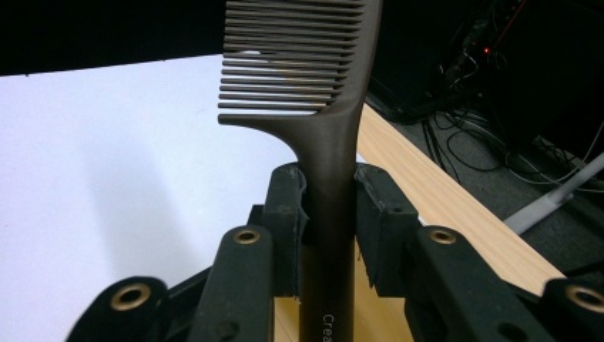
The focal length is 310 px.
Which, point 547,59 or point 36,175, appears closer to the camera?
point 36,175

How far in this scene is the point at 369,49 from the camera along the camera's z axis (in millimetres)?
94

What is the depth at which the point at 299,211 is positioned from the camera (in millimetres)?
77

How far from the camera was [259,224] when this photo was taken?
81mm

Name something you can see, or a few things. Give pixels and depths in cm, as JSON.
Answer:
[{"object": "comb", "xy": [314, 107], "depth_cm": 9.5}]

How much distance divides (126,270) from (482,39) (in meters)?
1.779

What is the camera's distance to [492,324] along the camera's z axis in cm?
4.7

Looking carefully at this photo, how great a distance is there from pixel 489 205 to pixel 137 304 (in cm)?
142.4

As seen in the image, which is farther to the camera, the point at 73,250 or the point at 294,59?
the point at 73,250

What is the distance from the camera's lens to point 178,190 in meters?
0.236

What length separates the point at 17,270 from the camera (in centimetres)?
17.7

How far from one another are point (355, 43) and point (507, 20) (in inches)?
69.50

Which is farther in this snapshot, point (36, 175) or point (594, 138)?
point (594, 138)

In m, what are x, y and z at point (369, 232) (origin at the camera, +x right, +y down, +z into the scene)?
(0.018, 0.017, 0.083)

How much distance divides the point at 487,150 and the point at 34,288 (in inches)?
66.81

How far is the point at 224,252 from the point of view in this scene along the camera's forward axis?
64 millimetres

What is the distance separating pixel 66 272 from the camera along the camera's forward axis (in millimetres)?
181

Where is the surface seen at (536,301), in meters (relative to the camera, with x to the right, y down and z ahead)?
(0.048, 0.027, 0.063)
